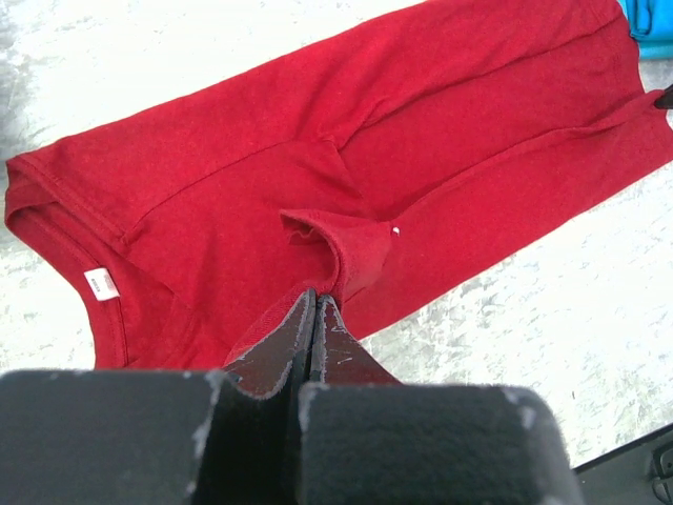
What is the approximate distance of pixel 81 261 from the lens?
338 mm

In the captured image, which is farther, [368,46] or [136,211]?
[368,46]

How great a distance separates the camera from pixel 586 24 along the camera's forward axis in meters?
0.468

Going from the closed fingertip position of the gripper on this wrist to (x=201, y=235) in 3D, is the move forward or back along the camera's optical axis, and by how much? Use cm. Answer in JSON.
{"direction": "forward", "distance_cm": 21.2}

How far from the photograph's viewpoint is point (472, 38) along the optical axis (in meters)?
0.434

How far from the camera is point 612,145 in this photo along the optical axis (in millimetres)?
470

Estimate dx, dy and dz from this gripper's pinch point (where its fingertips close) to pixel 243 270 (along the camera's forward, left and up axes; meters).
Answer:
(0.218, 0.076, 0.004)

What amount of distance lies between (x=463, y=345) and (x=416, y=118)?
23.5 cm

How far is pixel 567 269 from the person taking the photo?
447mm

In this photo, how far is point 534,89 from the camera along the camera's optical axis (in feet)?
1.482

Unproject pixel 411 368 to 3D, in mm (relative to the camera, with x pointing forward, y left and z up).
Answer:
(400, -75, -110)

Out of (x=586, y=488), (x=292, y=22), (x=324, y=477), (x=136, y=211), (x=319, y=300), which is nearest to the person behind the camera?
(x=324, y=477)

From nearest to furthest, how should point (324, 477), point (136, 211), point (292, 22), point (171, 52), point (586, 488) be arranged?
point (324, 477)
point (136, 211)
point (171, 52)
point (292, 22)
point (586, 488)

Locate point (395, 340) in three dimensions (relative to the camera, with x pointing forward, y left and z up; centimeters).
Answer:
(39.9, -5.9, -8.2)

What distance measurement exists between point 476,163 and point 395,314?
0.180 meters

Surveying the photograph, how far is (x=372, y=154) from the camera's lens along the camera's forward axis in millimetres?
404

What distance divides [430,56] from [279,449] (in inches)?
17.51

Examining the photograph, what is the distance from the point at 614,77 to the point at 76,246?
23.45 inches

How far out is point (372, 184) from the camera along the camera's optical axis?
0.402 m

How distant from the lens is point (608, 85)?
475mm

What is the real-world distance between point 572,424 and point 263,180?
40.9cm

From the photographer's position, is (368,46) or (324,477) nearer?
(324,477)

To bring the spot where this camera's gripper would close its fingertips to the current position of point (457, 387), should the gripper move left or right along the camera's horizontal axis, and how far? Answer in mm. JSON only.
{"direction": "right", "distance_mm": 16}

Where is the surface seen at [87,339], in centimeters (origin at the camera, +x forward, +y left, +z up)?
(34.0, 20.6, -7.0)

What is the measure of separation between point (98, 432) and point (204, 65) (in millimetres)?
409

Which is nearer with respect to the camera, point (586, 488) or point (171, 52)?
point (171, 52)

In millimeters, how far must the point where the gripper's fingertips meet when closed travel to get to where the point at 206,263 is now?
236
